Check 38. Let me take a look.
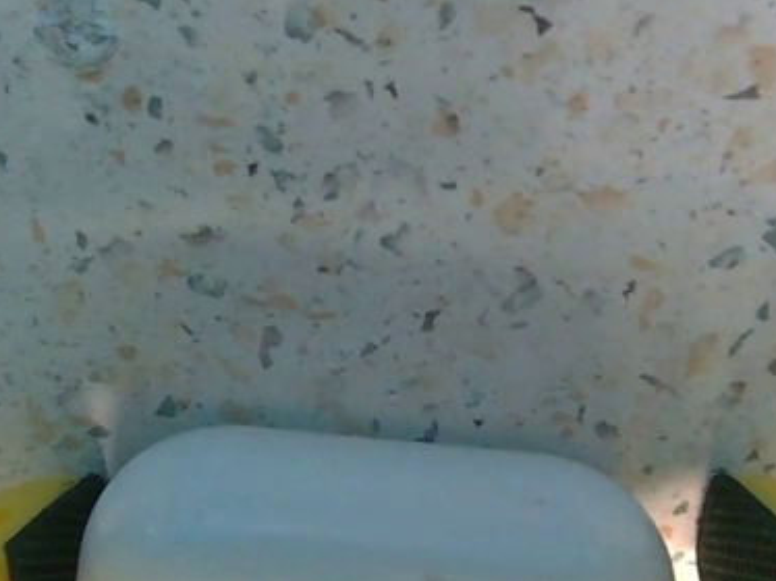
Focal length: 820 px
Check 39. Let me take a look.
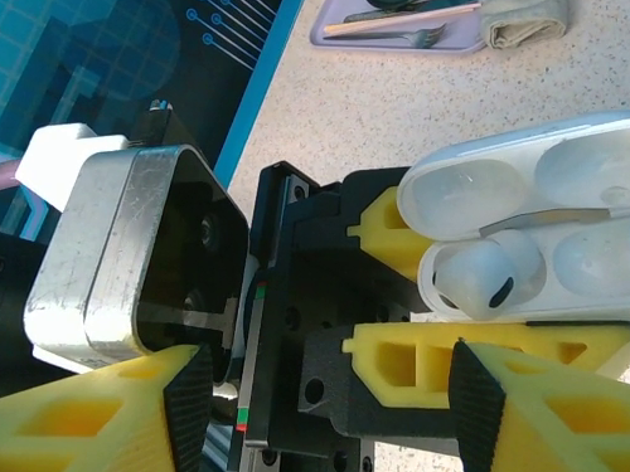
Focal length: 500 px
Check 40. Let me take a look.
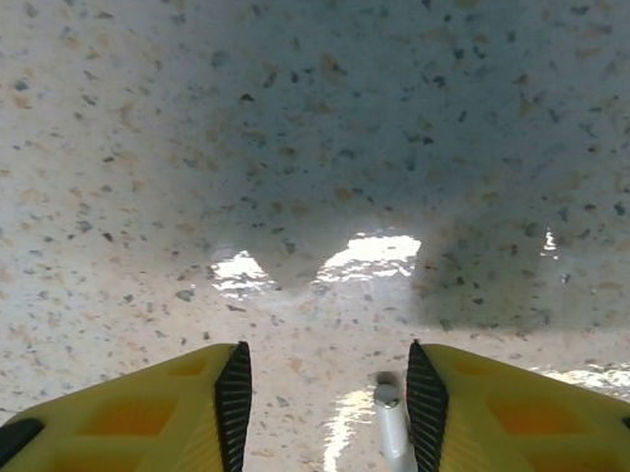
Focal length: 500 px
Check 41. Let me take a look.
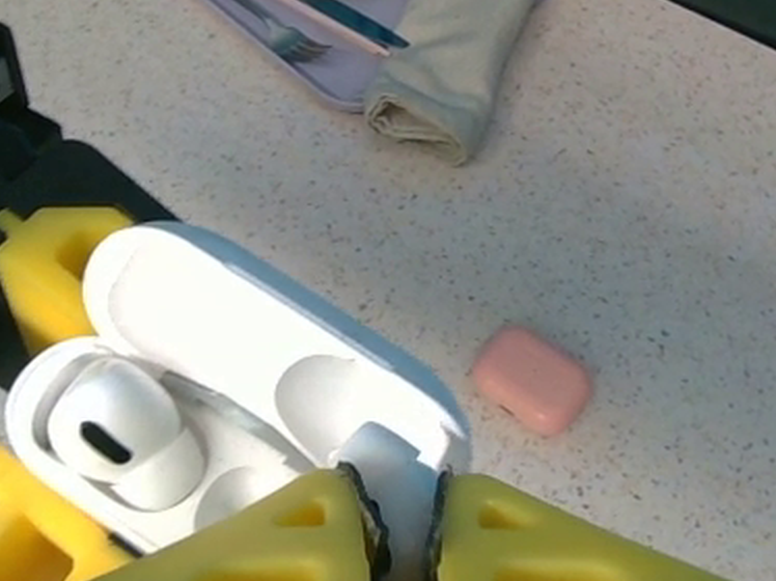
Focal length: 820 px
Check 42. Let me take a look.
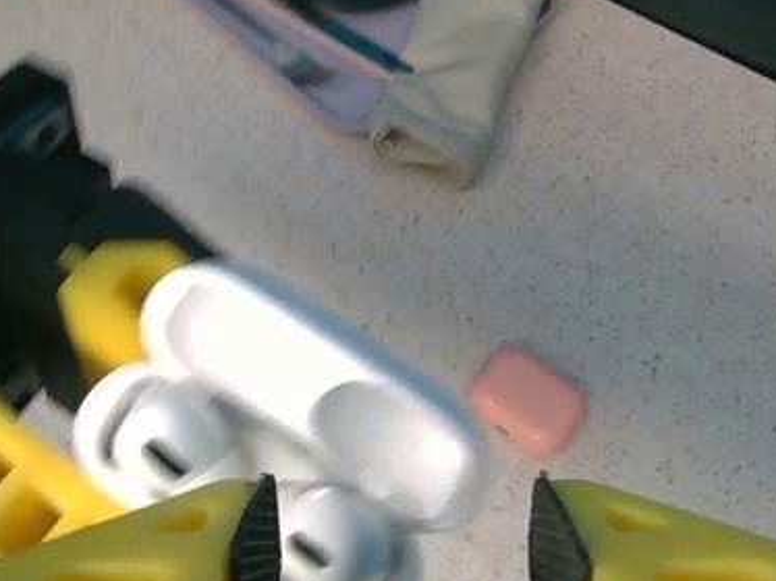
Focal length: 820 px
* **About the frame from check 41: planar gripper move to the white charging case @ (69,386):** 1.7 inches to the left; 0.2 inches up
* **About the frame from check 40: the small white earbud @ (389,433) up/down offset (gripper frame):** 1.3 inches down
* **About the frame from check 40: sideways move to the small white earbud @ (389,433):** 0.6 inches to the right
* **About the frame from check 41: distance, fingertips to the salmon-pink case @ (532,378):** 13.4 inches
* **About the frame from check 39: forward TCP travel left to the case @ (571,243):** 0.8 inches
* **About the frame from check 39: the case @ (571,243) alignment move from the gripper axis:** 2.1 inches to the right; 0.6 inches up
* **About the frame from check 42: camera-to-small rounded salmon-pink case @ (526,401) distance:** 17.1 inches
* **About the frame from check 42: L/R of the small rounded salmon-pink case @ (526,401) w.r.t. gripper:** Right
